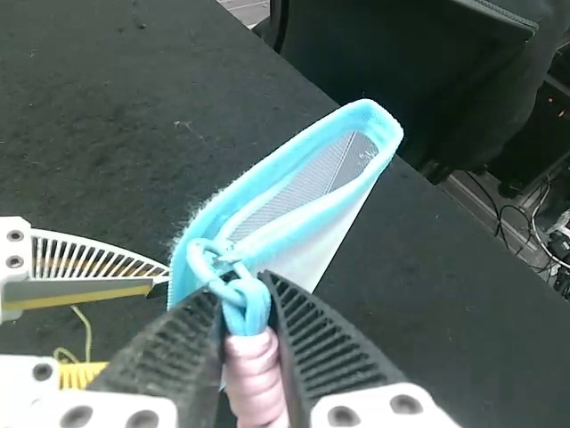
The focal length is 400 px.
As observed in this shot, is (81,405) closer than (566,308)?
Yes

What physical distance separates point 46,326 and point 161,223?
118 millimetres

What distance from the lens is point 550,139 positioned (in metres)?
1.19

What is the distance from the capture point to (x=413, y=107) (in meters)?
0.66

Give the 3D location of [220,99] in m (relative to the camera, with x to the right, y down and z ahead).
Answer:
(-0.068, -0.127, 0.462)

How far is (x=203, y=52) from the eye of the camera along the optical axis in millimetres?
498

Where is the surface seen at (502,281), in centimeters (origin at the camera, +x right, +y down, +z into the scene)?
(22.9, 7.3, 41.8)

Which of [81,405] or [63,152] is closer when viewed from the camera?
[81,405]

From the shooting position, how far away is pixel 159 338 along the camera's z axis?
96 mm

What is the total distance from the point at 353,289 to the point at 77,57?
38.3 centimetres

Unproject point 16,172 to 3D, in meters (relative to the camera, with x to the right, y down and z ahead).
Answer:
(-0.231, -0.033, 0.356)

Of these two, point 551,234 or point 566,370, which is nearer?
point 566,370

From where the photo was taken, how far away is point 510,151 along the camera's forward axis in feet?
4.21

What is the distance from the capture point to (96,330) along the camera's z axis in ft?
0.99

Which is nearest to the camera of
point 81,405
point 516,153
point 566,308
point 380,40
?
point 81,405

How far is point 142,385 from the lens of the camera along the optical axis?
8.2 centimetres

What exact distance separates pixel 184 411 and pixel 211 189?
0.32 m

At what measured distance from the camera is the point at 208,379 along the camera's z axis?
9.4 centimetres

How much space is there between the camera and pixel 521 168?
4.208ft

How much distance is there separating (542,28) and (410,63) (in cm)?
16.8

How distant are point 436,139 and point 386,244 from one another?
14.94 inches

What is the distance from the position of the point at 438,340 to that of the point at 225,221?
294 mm

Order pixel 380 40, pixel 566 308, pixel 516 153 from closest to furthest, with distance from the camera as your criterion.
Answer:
pixel 566 308 < pixel 380 40 < pixel 516 153
